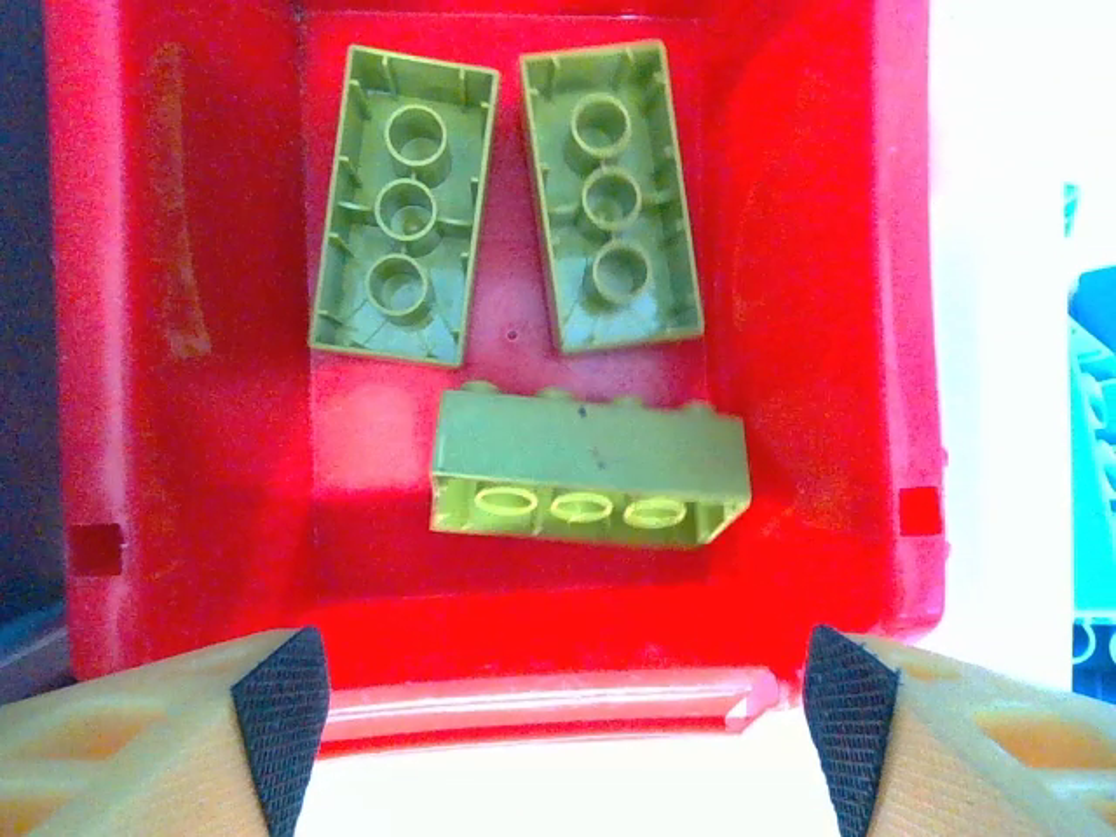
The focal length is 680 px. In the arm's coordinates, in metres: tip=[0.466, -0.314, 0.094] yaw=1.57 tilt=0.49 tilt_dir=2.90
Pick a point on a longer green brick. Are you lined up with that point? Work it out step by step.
Longer green brick: at (544, 466)
Where the gripper would land: (531, 561)
Offset right in the image ≈ 0.000 m
Offset up in the image ≈ 0.025 m
Image right, in the arm's axes = (cos(yaw), sin(yaw)) = (cos(1.57), sin(1.57)) = (0.001, 1.000)
Image up, in the arm's axes = (-sin(yaw), cos(yaw)) = (-1.000, 0.001)
Move = offset right × image right + offset up × image up = 0.000 × (0.001, 1.000) + 0.025 × (-1.000, 0.001) = (-0.025, 0.000) m
Goal = tip + move = (0.466, -0.314) + (-0.025, 0.000) = (0.441, -0.314) m
Distance to move = √((-0.025)² + 0.000²) = 0.025 m
Lined up (within 0.02 m)? 0.025 ≥ 0.02, so no
